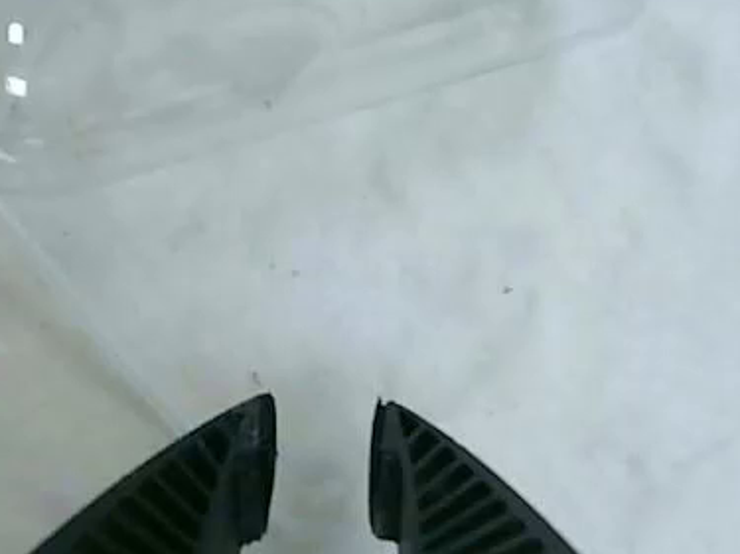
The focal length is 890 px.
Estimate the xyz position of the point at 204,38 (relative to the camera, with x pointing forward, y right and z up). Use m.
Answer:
(0.145, -0.027, 0.038)

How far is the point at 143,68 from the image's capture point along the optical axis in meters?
0.14

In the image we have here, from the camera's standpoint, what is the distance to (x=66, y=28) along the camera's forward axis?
0.470 ft

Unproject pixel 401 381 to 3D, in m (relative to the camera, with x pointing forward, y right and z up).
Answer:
(0.141, 0.005, -0.017)

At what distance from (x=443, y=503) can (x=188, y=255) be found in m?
0.06

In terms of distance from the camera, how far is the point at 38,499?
138 mm

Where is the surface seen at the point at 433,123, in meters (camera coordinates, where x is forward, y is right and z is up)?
(0.141, 0.010, 0.024)

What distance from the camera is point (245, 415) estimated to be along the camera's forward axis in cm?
12.8

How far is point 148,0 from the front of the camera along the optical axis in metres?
0.14

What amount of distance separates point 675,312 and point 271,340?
0.207 feet

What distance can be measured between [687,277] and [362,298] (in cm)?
5.1

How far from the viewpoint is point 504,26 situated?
0.483ft

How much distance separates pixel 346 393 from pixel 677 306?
0.175 feet

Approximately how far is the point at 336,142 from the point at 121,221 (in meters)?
0.04

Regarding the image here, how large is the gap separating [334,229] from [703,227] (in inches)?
2.27

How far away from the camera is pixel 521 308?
0.14 m

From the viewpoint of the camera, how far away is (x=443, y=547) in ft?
0.33

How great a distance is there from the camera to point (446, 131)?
141 mm
